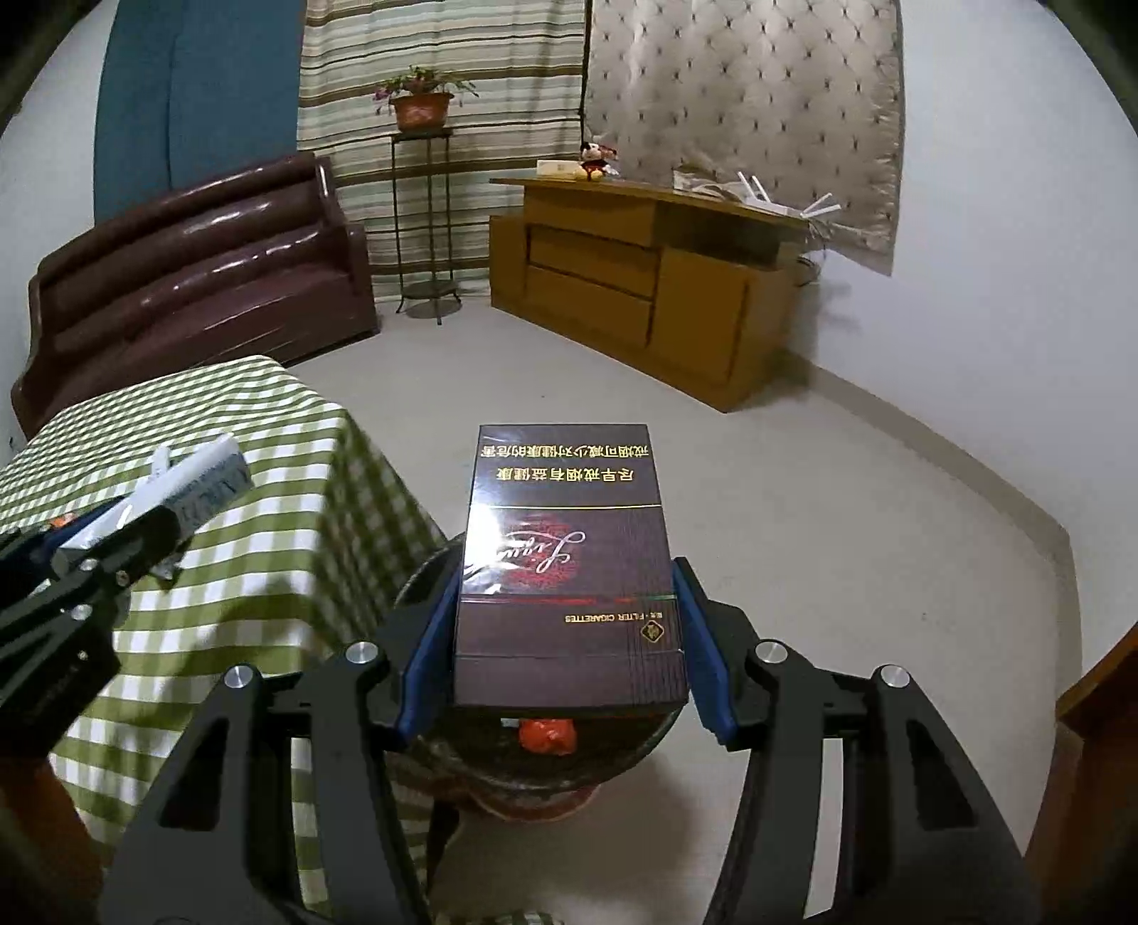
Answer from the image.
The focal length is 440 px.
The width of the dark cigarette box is 1.9 inches.
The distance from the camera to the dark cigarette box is 3.8 inches.
